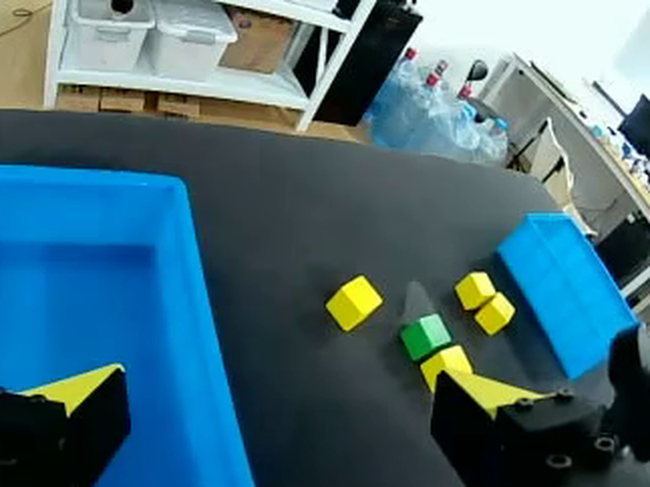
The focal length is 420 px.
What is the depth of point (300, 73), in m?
1.923
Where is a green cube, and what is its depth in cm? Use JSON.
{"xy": [427, 335], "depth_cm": 34.6}
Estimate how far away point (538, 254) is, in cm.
47.8
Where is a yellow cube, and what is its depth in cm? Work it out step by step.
Pixel: (355, 298)
Endpoints: (336, 320), (371, 285)
Size in pixels = √((371 − 336)² + (320 − 285)²) = 49 px
Real size ≈ 4.1 cm
Distance from the camera = focal length × real size ÷ size in pixels = 420 × 4.1 ÷ 49 = 35.1 cm
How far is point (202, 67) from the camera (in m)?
1.522
